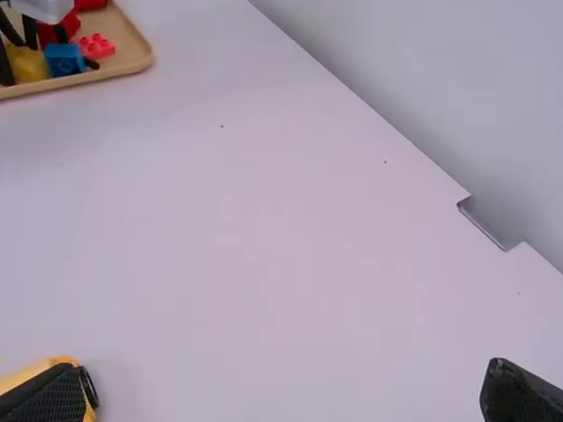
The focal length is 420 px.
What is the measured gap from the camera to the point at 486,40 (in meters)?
0.39

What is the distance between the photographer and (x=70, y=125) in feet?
1.33

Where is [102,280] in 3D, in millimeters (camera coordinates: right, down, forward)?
(-133, 52, 304)

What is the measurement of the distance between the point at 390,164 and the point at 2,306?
14.34 inches

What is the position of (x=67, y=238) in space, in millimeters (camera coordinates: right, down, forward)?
(-168, 21, 323)

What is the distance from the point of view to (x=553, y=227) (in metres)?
0.39

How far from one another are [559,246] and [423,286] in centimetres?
15.6

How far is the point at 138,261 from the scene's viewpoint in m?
0.32

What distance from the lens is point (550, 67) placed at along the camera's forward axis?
1.164 ft

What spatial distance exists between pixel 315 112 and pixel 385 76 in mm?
101

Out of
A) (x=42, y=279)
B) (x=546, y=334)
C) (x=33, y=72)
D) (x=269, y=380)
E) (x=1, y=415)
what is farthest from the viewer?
(x=33, y=72)

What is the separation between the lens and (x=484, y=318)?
33.0cm

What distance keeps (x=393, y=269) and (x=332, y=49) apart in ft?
1.11

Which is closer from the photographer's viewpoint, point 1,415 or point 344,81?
point 1,415

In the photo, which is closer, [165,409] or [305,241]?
[165,409]

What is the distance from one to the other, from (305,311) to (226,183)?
143 millimetres

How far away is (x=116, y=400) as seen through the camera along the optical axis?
0.25 m

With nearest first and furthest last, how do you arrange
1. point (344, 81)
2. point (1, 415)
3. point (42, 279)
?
point (1, 415) → point (42, 279) → point (344, 81)

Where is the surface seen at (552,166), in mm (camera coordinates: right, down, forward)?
(245, -40, 377)

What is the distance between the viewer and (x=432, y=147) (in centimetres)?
47.8

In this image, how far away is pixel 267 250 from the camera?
343 millimetres

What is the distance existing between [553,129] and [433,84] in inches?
5.19

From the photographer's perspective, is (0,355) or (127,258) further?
(127,258)
